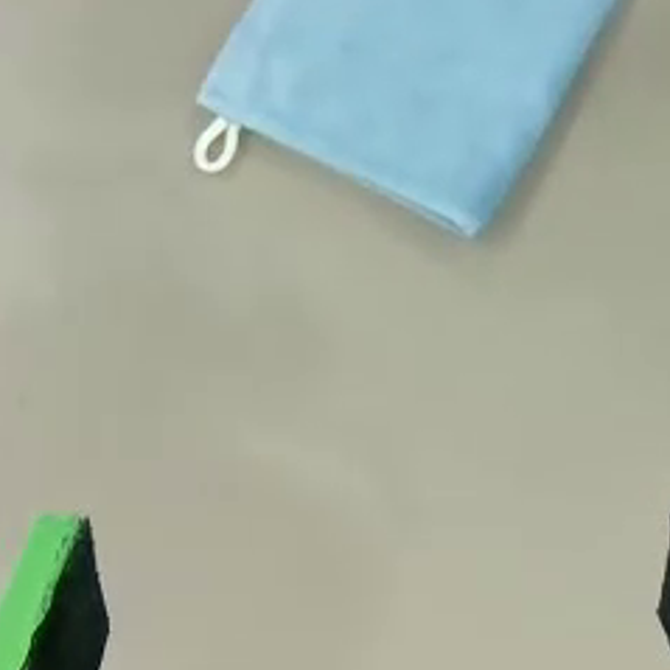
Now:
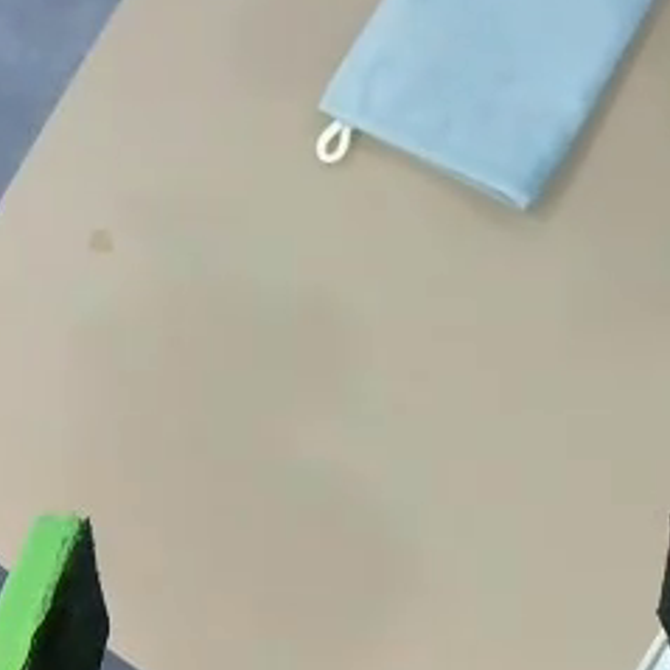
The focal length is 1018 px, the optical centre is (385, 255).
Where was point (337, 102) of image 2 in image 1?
[221, 92]
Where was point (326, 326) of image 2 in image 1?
[216, 381]
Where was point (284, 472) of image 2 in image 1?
[168, 573]
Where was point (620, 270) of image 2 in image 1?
[606, 303]
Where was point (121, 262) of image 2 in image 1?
out of view
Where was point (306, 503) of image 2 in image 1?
[199, 613]
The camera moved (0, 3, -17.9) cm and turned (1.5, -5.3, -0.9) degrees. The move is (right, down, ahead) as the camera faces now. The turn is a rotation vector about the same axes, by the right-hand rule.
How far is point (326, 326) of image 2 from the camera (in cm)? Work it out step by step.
Match in image 1: (216, 381)
Lens distortion: small
Corrected for the turn = (216, 381) rotated by (-1.5, 5.3, 0.9) degrees = (309, 405)
Shift in y = 405 - 326 = 79 px
Pixels from centre = 405 - 255 = 150 px
Depth = (focal length · move down - pixels from centre · move ahead) / shift = (1018 · 3 - 150 · (-17.9)) / 79 = (3054 - (-2685)) / 79 = 5739 / 79 = 72.6 cm
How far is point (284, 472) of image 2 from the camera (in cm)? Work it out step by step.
Match in image 1: (168, 573)
Lens distortion: too large to triangulate
Depth ≈ 70.3 cm
